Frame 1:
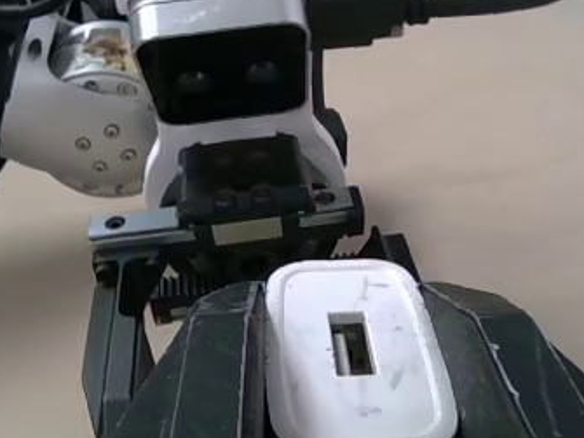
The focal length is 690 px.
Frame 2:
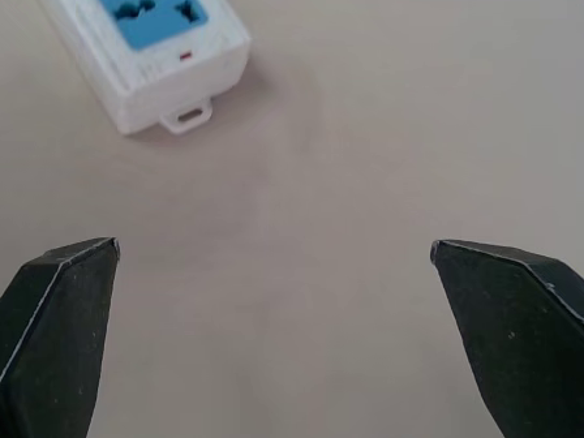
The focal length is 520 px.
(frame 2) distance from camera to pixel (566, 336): 7 centimeters.
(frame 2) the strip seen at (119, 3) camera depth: 19 centimeters.
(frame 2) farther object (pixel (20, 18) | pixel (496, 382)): Pixel (20, 18).
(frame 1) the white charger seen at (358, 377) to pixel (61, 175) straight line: 21 centimeters.
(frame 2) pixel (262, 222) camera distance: 22 centimeters.
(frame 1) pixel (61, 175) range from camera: 27 centimeters.
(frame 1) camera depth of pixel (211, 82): 18 centimeters.
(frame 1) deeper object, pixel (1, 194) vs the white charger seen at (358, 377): Pixel (1, 194).
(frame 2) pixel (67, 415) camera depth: 7 centimeters.
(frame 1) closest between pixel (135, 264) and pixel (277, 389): Pixel (277, 389).
